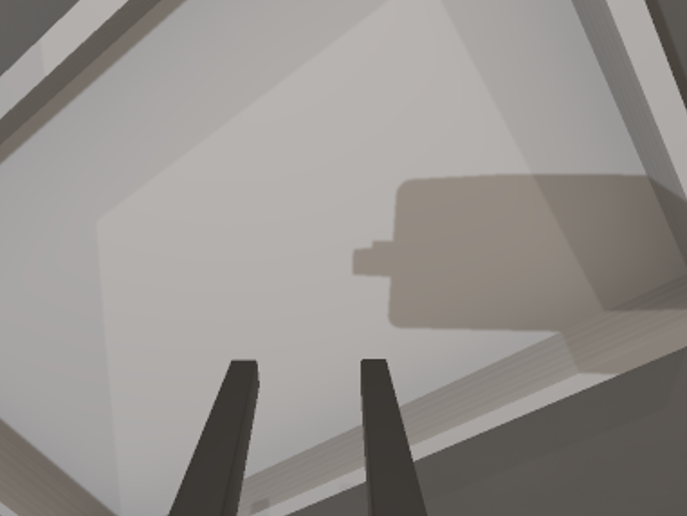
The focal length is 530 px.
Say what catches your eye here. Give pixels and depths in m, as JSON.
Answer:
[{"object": "tray", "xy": [285, 201], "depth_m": 0.187}]

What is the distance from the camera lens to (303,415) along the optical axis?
0.229 m

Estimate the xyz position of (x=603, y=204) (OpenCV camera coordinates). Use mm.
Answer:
(88, -17, 184)

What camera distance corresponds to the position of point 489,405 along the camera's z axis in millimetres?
196

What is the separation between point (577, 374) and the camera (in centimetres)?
18.5

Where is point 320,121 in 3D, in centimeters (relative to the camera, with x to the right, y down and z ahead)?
(-0.8, -4.4, 17.5)

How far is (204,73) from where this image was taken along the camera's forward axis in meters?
0.170

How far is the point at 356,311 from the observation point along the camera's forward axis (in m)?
0.206

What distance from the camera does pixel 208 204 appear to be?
7.44 inches

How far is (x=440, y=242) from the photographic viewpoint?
0.630 ft

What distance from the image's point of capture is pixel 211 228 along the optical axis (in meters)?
0.193
